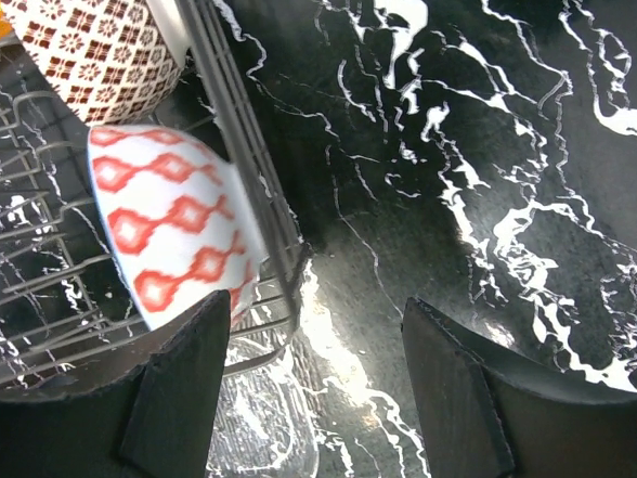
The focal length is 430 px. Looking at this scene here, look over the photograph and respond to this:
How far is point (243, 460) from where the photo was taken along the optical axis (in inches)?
13.07

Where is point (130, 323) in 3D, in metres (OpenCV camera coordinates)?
(-0.148, 0.067, 0.331)

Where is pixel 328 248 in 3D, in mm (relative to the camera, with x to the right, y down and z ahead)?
(7, 7, 282)

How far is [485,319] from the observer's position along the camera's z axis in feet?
0.876

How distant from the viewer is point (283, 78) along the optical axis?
26.8 centimetres

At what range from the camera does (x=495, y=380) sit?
0.246ft

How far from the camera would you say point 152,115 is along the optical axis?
292 millimetres

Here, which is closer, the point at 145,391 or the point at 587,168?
the point at 145,391

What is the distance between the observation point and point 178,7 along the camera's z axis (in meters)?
0.192

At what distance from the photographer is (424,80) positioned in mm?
249

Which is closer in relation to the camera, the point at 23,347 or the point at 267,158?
the point at 267,158

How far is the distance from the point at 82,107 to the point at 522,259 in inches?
9.87

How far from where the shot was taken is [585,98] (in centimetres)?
23.2

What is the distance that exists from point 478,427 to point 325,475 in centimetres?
28.1

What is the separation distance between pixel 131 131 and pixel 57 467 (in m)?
0.165

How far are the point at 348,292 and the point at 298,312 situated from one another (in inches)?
1.53

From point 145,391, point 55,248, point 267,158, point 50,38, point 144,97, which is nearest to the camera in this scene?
point 145,391

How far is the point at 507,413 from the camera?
66 mm

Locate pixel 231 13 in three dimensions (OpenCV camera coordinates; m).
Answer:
(-0.055, -0.141, 0.268)

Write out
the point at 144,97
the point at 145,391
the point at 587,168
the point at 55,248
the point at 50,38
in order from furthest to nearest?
1. the point at 55,248
2. the point at 587,168
3. the point at 144,97
4. the point at 50,38
5. the point at 145,391

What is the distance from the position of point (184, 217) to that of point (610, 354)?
0.258 m

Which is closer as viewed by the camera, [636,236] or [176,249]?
[176,249]

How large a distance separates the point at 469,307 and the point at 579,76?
14.4 cm
